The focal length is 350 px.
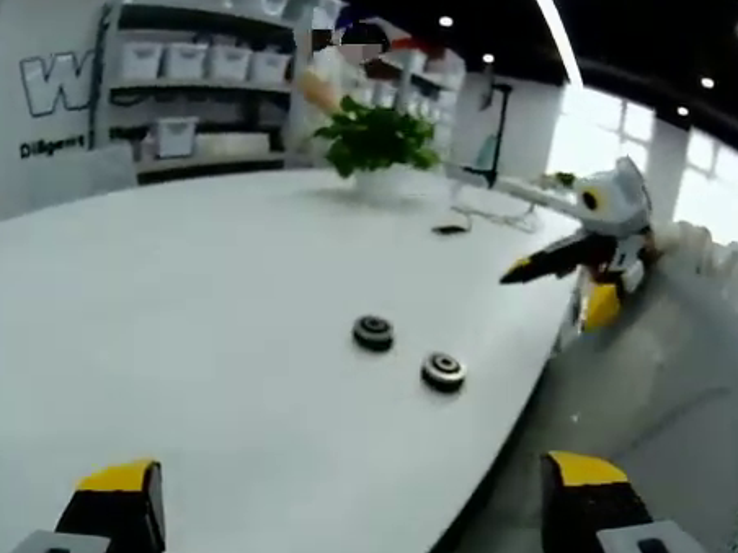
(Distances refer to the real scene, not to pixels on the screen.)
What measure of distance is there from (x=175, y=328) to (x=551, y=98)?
5556 millimetres

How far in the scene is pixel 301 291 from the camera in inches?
17.36

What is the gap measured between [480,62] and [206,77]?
4408 millimetres

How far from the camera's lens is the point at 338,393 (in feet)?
0.929

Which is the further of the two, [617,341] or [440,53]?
[440,53]

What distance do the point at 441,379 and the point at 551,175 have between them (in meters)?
4.695

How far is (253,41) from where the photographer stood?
90.84 inches

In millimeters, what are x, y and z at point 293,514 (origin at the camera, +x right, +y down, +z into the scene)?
(-45, 146, 173)

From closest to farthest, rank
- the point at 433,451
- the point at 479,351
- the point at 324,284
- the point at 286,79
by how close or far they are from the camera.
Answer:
the point at 433,451 → the point at 479,351 → the point at 324,284 → the point at 286,79

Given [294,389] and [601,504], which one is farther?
[294,389]

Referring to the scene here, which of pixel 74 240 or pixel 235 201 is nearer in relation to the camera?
pixel 74 240

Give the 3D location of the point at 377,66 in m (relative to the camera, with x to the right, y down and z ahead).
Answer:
(0.124, -2.190, 3.129)

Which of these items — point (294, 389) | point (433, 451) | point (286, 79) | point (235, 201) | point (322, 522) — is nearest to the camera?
point (322, 522)

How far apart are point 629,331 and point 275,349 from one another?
1.188 ft

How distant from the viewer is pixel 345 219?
0.780m

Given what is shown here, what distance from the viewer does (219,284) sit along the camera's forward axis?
16.67 inches

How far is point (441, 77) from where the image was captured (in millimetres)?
3809

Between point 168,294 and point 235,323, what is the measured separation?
0.371 feet

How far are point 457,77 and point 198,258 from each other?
15.774 ft

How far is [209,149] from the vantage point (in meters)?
2.243

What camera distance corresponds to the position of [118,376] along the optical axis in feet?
0.791

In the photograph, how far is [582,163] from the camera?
4141 mm

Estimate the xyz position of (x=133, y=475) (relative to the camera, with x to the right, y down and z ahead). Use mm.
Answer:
(-71, 60, 74)
